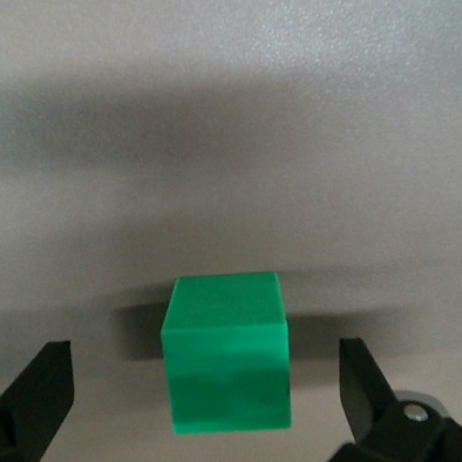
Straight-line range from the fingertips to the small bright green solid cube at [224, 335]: 2 in.
